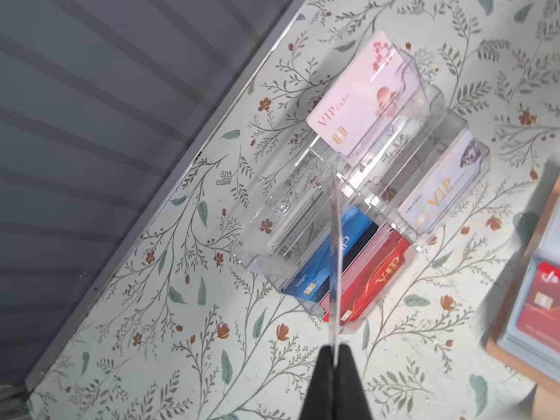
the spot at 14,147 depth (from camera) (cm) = 35.3
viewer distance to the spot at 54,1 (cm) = 29.9
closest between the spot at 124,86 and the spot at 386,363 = spot at 386,363
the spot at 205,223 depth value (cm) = 40.8
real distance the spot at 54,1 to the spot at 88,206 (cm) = 22.4
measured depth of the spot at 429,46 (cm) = 30.0
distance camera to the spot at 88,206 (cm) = 44.3
